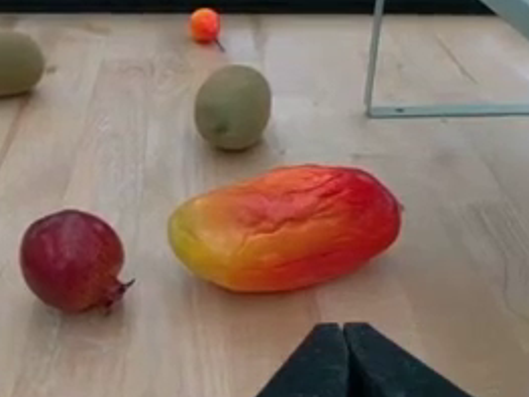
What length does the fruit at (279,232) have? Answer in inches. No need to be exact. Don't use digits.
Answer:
Four inches
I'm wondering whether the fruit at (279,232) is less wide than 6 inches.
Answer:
Yes
